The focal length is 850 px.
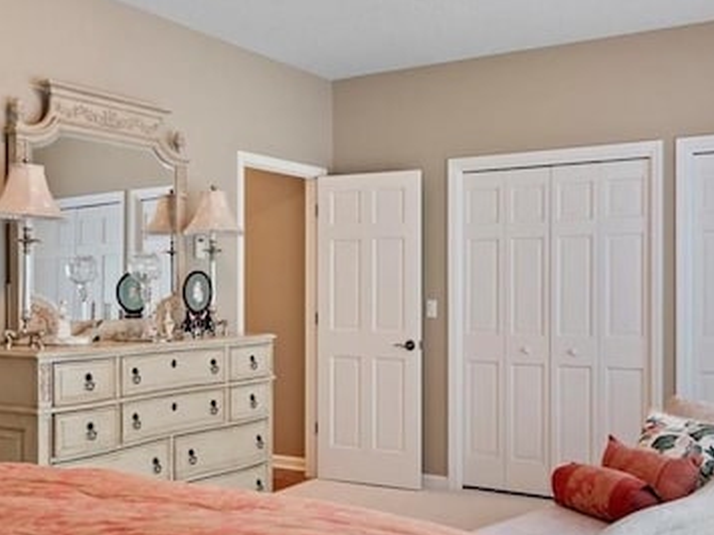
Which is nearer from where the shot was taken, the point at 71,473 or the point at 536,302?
the point at 71,473

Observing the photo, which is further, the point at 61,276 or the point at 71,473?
the point at 61,276

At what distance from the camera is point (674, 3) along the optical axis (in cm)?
423

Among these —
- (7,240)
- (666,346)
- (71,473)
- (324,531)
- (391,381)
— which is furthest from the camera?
(391,381)

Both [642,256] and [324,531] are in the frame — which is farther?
[642,256]

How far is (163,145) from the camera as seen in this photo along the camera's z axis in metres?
4.56

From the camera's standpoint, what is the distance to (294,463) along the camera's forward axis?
6.16 metres

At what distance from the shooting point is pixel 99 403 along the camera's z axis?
3.60m

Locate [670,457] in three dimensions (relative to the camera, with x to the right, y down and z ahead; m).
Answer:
(1.14, 0.69, 3.01)

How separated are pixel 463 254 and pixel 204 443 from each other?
208cm

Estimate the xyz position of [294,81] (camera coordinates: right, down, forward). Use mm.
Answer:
(-394, -1192, 5552)

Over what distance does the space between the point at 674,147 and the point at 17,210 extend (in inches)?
131

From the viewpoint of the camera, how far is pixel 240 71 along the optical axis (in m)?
5.12

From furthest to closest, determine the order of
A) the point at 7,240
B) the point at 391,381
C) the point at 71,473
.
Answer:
the point at 391,381, the point at 7,240, the point at 71,473

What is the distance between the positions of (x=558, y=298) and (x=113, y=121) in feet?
8.65

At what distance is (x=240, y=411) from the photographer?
433 cm

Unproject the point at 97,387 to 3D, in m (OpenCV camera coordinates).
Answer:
(-1.07, 0.50, 3.60)

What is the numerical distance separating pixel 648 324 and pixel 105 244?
291 centimetres

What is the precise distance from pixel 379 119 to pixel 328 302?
1.27 metres

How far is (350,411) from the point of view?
563 centimetres

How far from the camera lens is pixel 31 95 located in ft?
12.9

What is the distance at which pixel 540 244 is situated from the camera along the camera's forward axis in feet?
16.6

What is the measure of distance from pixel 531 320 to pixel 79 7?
297cm
